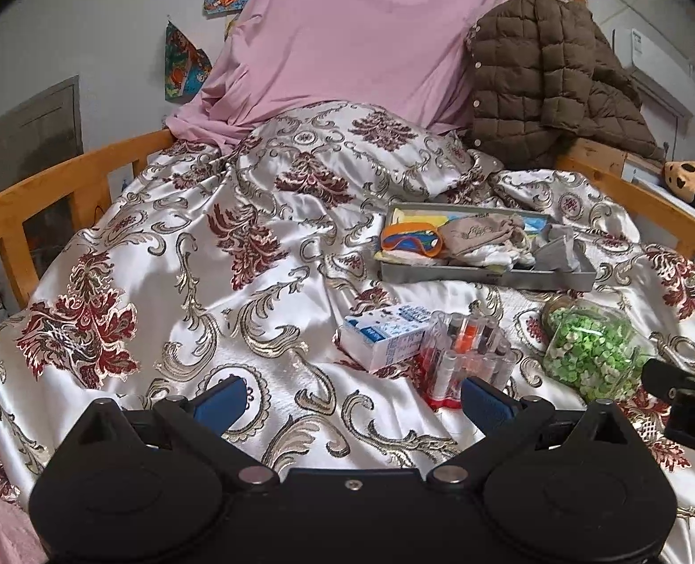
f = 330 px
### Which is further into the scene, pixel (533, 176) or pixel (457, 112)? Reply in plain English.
Pixel (457, 112) is the more distant one.

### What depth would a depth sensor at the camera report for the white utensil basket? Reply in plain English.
I can't find the white utensil basket in this picture.

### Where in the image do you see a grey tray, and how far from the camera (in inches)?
(443, 274), 19 inches

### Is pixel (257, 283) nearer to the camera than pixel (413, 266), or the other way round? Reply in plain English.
Should be pixel (257, 283).

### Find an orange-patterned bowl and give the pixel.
This image doesn't seem to have an orange-patterned bowl in it.

